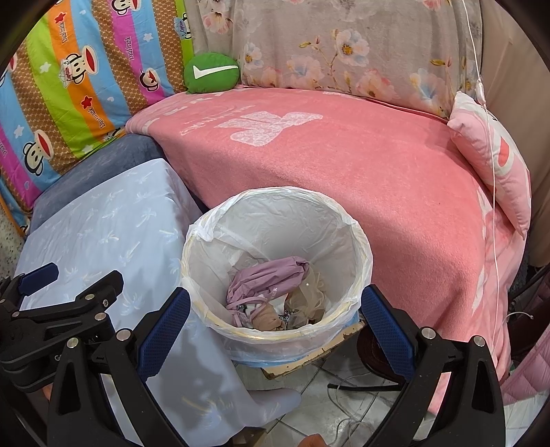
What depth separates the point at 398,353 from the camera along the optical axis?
0.066 m

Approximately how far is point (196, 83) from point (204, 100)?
34.6 cm

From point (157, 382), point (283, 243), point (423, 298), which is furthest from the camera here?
point (283, 243)

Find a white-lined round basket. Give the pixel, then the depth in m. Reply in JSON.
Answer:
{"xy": [361, 241], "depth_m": 0.263}

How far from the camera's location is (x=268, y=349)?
0.233 metres

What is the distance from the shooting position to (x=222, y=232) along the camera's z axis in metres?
0.336

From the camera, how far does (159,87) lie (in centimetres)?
87.8

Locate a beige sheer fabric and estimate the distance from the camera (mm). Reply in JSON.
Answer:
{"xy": [309, 296], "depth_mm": 374}

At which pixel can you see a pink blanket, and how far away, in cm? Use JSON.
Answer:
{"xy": [344, 155], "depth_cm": 38.1}

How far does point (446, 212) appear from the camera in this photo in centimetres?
26.2

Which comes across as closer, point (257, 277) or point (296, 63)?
point (257, 277)

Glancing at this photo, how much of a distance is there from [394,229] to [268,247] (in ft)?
0.815

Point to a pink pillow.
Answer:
(495,155)

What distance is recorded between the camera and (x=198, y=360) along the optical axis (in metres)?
0.186

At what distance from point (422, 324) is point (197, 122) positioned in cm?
77.2

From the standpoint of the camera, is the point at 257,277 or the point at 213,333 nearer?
the point at 213,333

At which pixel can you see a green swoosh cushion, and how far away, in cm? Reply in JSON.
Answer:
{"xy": [210, 73], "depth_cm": 95.1}

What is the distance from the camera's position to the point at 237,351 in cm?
25.3

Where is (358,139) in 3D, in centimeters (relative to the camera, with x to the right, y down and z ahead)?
(18.6, -20.9, 42.8)

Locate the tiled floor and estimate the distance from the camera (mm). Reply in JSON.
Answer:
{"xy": [324, 408], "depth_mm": 624}

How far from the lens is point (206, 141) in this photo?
0.475 m

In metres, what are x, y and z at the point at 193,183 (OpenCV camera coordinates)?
(-0.260, -0.152, 0.623)

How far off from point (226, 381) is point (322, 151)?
40.4 centimetres
